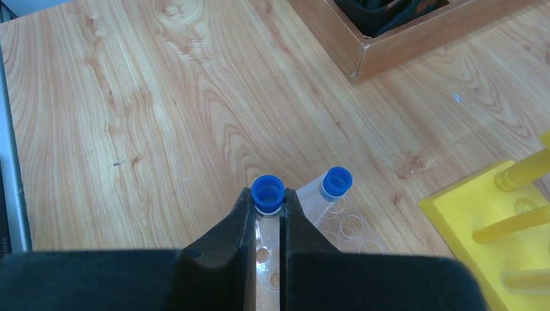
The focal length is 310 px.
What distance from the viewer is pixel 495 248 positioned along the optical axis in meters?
0.200

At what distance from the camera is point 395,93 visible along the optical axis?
0.271m

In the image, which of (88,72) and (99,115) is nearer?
(99,115)

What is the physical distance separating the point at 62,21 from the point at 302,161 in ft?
0.958

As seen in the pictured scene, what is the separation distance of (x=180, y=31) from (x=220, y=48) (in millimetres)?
49

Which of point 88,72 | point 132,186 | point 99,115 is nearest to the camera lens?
point 132,186

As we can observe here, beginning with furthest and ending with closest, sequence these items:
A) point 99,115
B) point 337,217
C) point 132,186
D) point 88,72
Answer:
point 88,72 > point 99,115 > point 132,186 > point 337,217

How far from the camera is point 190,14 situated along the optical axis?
322 millimetres

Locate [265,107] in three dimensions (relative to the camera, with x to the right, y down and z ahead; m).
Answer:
(-0.008, -0.042, 0.272)

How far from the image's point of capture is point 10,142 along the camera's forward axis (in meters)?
0.269

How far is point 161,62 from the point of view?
29.8cm

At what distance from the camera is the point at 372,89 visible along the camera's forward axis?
0.273 m

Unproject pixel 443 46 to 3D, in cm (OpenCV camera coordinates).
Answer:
(15.9, -10.3, 28.9)

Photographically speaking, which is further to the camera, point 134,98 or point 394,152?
point 134,98

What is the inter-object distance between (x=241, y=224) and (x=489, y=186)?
0.667 feet

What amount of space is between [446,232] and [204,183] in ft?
0.589

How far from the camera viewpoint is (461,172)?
238mm

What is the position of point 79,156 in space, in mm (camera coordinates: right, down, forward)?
(-161, 1, 261)

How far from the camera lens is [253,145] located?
25.7cm

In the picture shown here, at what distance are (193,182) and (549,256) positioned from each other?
25.1 centimetres

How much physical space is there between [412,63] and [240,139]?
17.2cm

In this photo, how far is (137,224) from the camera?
23.5cm

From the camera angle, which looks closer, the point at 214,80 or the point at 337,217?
the point at 337,217
